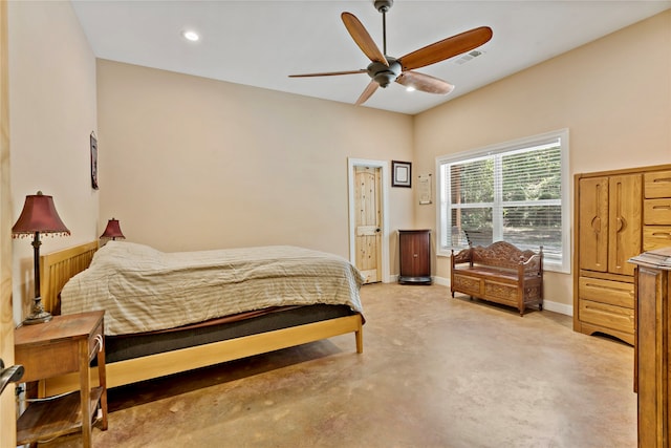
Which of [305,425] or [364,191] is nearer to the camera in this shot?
[305,425]

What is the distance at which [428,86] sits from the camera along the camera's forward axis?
2953mm

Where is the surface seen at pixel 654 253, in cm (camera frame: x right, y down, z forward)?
(108, 10, 106)

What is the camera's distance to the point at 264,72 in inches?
154

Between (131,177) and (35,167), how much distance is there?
1966 millimetres

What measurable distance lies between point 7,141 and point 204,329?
175 centimetres

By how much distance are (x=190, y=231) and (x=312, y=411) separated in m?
2.84

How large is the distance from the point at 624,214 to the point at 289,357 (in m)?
3.21

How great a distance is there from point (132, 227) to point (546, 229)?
501 centimetres

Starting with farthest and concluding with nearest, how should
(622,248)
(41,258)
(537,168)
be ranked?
(537,168) → (622,248) → (41,258)

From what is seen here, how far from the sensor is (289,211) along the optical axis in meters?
4.59

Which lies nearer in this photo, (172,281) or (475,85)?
(172,281)

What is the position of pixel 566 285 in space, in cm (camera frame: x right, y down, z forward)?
(269, 72, 364)

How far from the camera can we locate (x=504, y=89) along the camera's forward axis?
4.19m

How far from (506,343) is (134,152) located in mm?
4448

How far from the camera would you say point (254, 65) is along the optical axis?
3.71 meters

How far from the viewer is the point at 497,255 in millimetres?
4199

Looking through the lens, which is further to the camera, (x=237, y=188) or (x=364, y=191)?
(x=364, y=191)

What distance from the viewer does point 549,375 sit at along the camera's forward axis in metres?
2.30

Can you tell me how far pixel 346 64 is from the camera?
375 centimetres

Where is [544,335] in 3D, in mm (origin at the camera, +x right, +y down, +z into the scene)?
(2033, 1080, 3043)

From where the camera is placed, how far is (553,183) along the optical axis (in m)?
3.79

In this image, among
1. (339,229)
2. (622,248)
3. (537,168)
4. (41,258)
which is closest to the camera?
(41,258)
